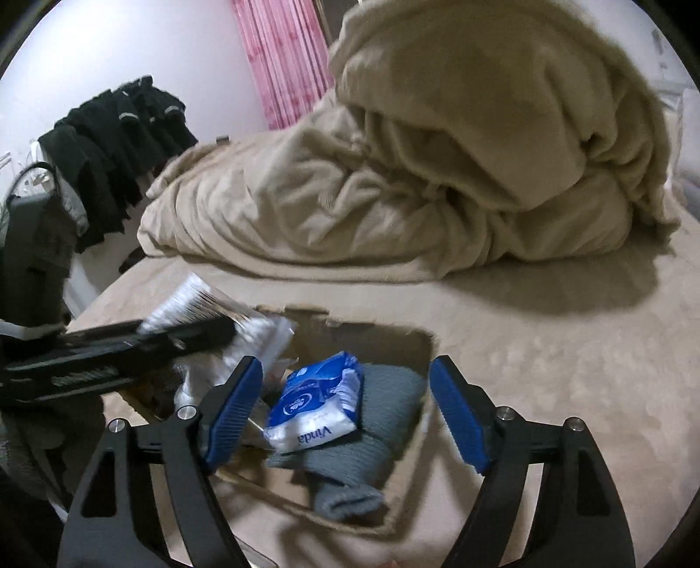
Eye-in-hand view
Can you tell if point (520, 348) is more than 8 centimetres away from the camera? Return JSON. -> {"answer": true}
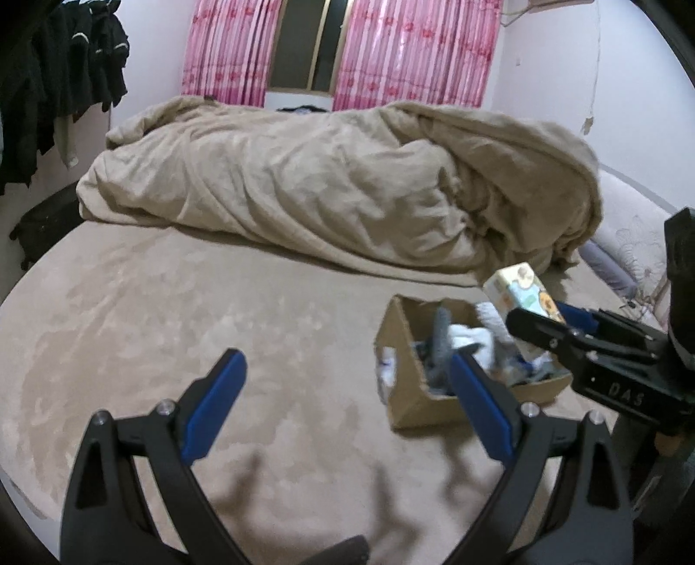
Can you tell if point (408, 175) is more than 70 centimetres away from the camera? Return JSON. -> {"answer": false}
